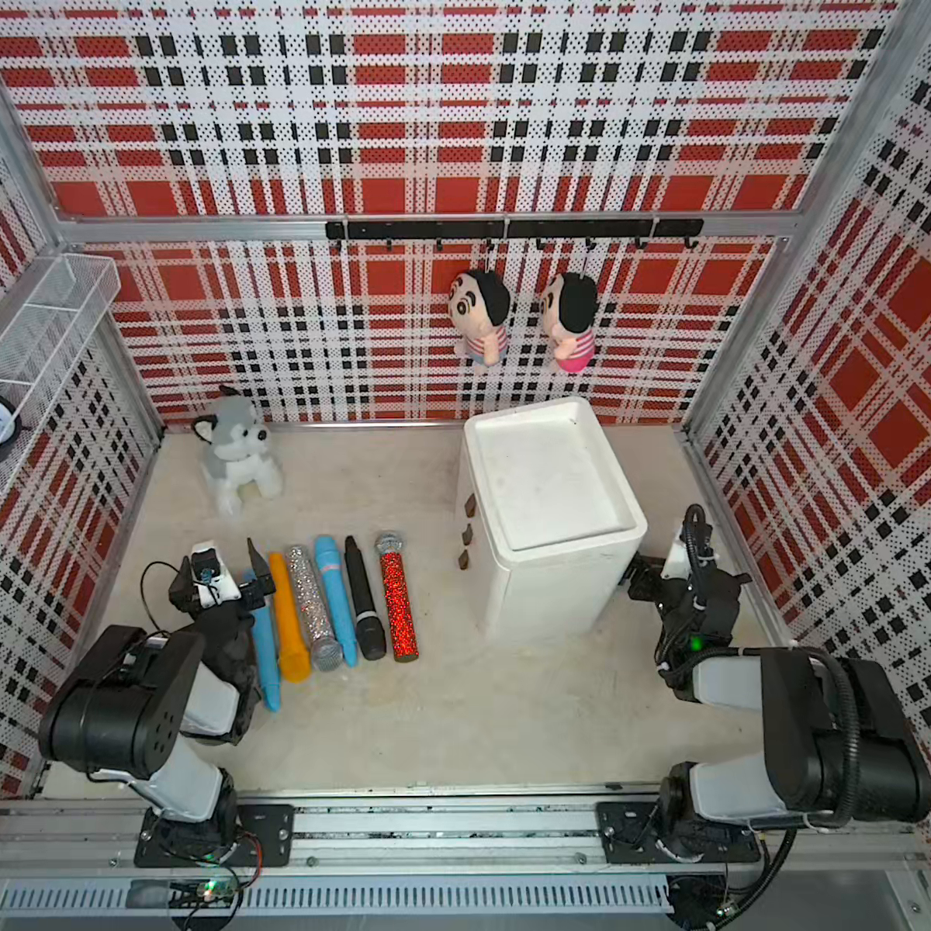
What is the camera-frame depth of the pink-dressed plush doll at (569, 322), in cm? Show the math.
Edges: (569, 271), (569, 372)
True size ≈ 16.9 cm
Size in pixels = 372 - 271 = 101 px
Focal length ≈ 570 px
Depth = focal length · true size / size in pixels = 570 · 16.9 / 101 = 95.4 cm
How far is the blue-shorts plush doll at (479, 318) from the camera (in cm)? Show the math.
Edges: (479, 268), (479, 368)
True size ≈ 16.6 cm
Size in pixels = 368 - 268 = 100 px
Depth = focal length · true size / size in pixels = 570 · 16.6 / 100 = 94.6 cm
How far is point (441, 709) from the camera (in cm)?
86.1
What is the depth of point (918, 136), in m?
0.734
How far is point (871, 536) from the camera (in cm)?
80.9
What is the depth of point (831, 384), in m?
0.888
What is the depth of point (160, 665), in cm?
50.7
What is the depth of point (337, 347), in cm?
114.8
